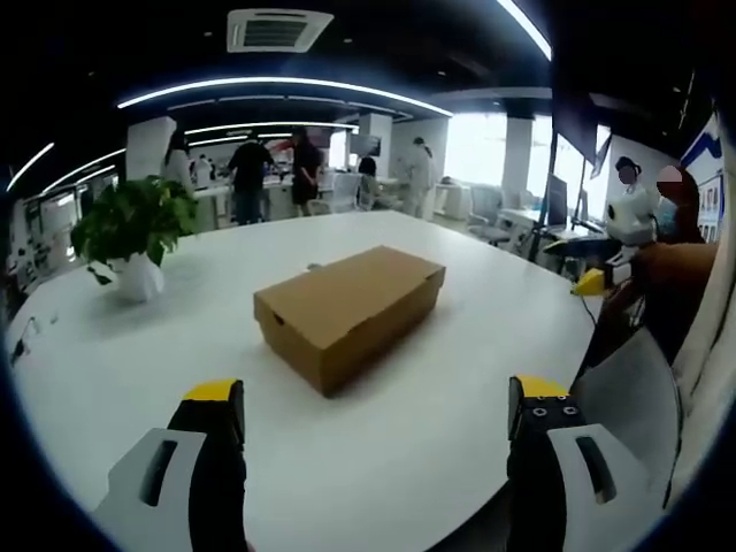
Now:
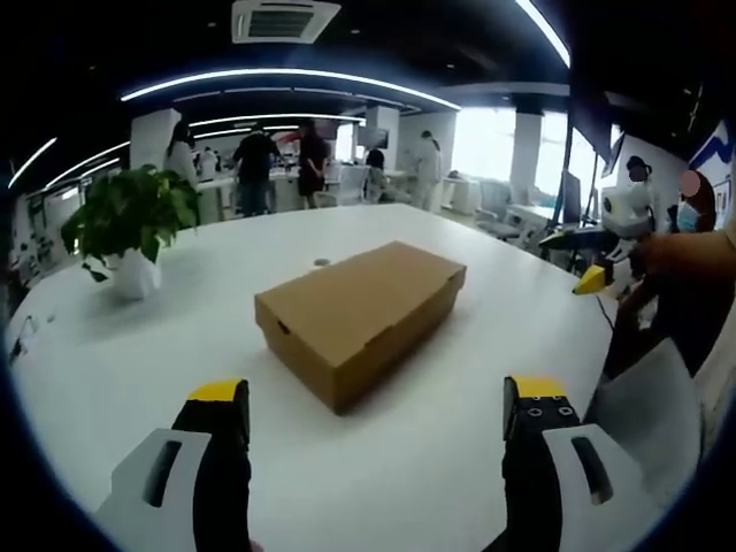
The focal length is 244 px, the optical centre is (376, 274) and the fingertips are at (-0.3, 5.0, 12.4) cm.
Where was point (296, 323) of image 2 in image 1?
[289, 315]
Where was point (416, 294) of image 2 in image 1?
[396, 291]
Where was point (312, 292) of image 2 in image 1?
[305, 290]
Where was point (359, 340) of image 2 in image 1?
[343, 328]
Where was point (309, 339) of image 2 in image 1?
[301, 327]
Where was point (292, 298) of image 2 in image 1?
[287, 295]
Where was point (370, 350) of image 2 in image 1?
[354, 337]
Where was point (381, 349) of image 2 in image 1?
[363, 338]
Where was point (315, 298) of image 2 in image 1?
[307, 294]
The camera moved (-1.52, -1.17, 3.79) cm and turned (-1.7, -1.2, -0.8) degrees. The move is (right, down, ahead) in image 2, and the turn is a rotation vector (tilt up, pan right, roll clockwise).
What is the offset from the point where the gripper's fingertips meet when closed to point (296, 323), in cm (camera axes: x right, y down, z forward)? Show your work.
In image 1: (289, 315)
Lens distortion: small
Without the rotation = (289, 315) rotated by (1.7, 1.2, 0.8) degrees = (295, 306)
Parallax in y = 306 - 323 = -17 px
Pixels from centre = 306 - 274 = 32 px
Depth = (focal length · move down - pixels from centre · move ahead) / parallax = (244 · (-1.17) - 32 · 3.79) / (-17) = (-285.48 - 121.28) / (-17) = -406.76 / (-17) = 23.9 cm
Right of the camera ≈ -8.3 cm
Down from the camera ≈ 5.1 cm
Offset = (right, down, depth) - fingertips = (-8.3, 5.1, 23.9) - (-0.3, 5.0, 12.4) = (-8.0, 0.1, 11.5) cm
Would the fingertips close on that exact spot? no
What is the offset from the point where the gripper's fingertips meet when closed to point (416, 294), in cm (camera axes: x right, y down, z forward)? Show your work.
In image 1: (396, 291)
Lens distortion: too large to triangulate
Estimated depth ≈ 30.9 cm
Right of the camera ≈ 5.2 cm
Down from the camera ≈ 2.7 cm
Offset = (right, down, depth) - fingertips = (5.2, 2.7, 30.9) - (-0.3, 5.0, 12.4) = (5.5, -2.3, 18.5) cm
Would the fingertips close on that exact spot? no
